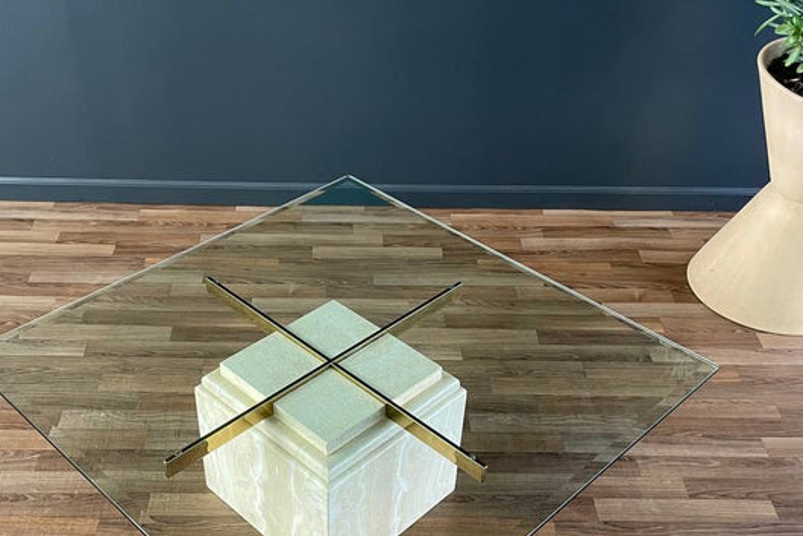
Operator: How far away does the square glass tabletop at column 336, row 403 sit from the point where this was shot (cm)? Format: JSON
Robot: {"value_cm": 200}
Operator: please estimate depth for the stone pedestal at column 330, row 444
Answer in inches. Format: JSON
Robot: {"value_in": 76}
